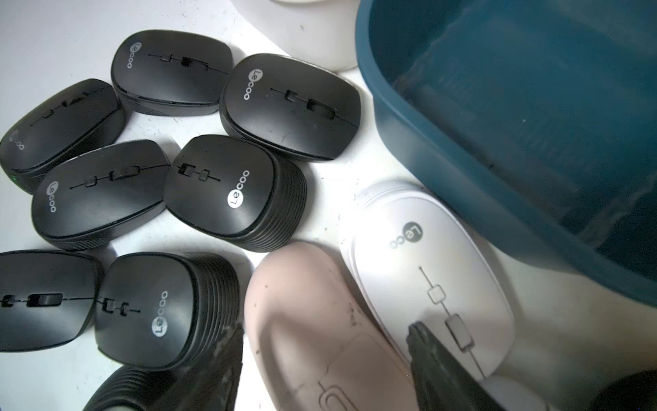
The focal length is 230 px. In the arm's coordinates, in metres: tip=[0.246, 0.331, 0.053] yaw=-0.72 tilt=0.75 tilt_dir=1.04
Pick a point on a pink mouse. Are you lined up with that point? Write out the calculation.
Pink mouse: at (313, 320)
Spot straight below the gripper: (330, 330)
Error right in the picture: about -0.007 m
Error up in the picture: about 0.003 m
Picture right, in the arm's axes = (cos(yaw), sin(yaw)) = (cos(-0.72), sin(-0.72)) = (0.752, -0.659)
Picture up, in the arm's axes = (-sin(yaw), cos(yaw)) = (0.659, 0.752)
Move = error right * picture right + error up * picture up = -0.007 * (0.752, -0.659) + 0.003 * (0.659, 0.752) = (-0.003, 0.007) m
Goal = tip + move = (0.246, 0.331) + (-0.003, 0.007) = (0.243, 0.338) m
Length of the move = sqrt((-0.003)^2 + 0.007^2) = 0.008 m
Lined up (within 0.02 m)? 0.008 < 0.02, so yes
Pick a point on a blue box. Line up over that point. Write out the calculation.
Blue box: at (427, 134)
Spot straight below the gripper: (330, 330)
Error right in the picture: about 0.039 m
Error up in the picture: about 0.065 m
Picture right, in the arm's axes = (cos(yaw), sin(yaw)) = (cos(-0.72), sin(-0.72)) = (0.752, -0.659)
Picture up, in the arm's axes = (-sin(yaw), cos(yaw)) = (0.659, 0.752)
Move = error right * picture right + error up * picture up = 0.039 * (0.752, -0.659) + 0.065 * (0.659, 0.752) = (0.072, 0.023) m
Goal = tip + move = (0.246, 0.331) + (0.072, 0.023) = (0.318, 0.354) m
Length of the move = sqrt(0.072^2 + 0.023^2) = 0.076 m
Lined up before the move (within 0.02 m)? 0.076 >= 0.02, so no
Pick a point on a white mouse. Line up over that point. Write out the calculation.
White mouse: at (427, 270)
Spot straight below the gripper: (330, 330)
Error right in the picture: about 0.044 m
Error up in the picture: about 0.024 m
Picture right, in the arm's axes = (cos(yaw), sin(yaw)) = (cos(-0.72), sin(-0.72)) = (0.752, -0.659)
Picture up, in the arm's axes = (-sin(yaw), cos(yaw)) = (0.659, 0.752)
Move = error right * picture right + error up * picture up = 0.044 * (0.752, -0.659) + 0.024 * (0.659, 0.752) = (0.049, -0.011) m
Goal = tip + move = (0.246, 0.331) + (0.049, -0.011) = (0.295, 0.320) m
Length of the move = sqrt(0.049^2 + (-0.011)^2) = 0.050 m
Lined up before the move (within 0.02 m)? 0.050 >= 0.02, so no
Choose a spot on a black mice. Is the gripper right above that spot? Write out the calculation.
Black mice: at (290, 107)
Spot straight below the gripper: (330, 330)
Error right in the picture: about -0.025 m
Error up in the picture: about 0.110 m
Picture right, in the arm's axes = (cos(yaw), sin(yaw)) = (cos(-0.72), sin(-0.72)) = (0.752, -0.659)
Picture up, in the arm's axes = (-sin(yaw), cos(yaw)) = (0.659, 0.752)
Move = error right * picture right + error up * picture up = -0.025 * (0.752, -0.659) + 0.110 * (0.659, 0.752) = (0.054, 0.099) m
Goal = tip + move = (0.246, 0.331) + (0.054, 0.099) = (0.300, 0.430) m
Length of the move = sqrt(0.054^2 + 0.099^2) = 0.113 m
Lined up (within 0.02 m)? 0.113 >= 0.02, so no
